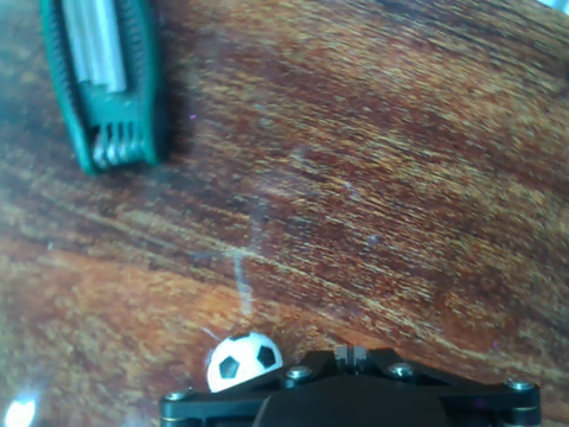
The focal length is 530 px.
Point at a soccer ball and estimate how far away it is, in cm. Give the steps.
Pixel: (244, 357)
Endpoints: (207, 371), (273, 344)
Apparent size = sqrt((273 - 207)^2 + (371 - 344)^2) = 71 px
Real size ≈ 3.2 cm
Distance = focal length * real size / apparent size = 530 * 3.2 / 71 = 23.9 cm
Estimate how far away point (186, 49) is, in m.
0.26
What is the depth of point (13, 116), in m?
0.26
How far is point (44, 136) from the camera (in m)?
0.26
